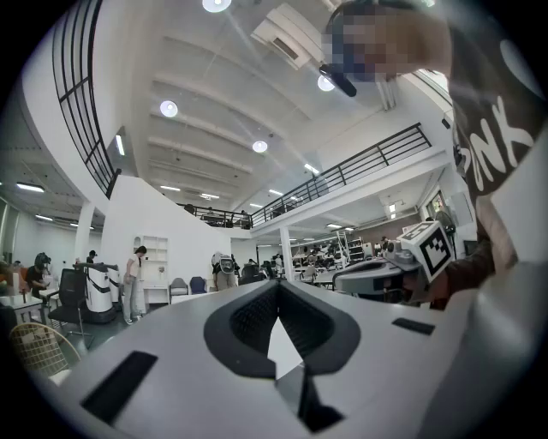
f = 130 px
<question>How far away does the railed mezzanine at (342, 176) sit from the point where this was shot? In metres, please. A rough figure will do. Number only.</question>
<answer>3.4</answer>
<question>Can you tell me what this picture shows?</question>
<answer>It is a wide-angle view over a gripper with black fingers, showing a large white hall with railed upper levels, several people, chairs and equipment, and a person in a dark printed top close by on the right.</answer>
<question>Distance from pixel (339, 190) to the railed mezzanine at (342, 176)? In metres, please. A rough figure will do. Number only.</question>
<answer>0.5</answer>
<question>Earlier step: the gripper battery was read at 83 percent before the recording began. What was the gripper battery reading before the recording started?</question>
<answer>It was 83 percent.</answer>
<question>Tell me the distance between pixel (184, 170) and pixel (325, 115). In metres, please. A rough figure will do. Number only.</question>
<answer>7.0</answer>
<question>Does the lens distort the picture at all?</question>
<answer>Yes, it has a strong fisheye look, with curved lines and dark corners.</answer>
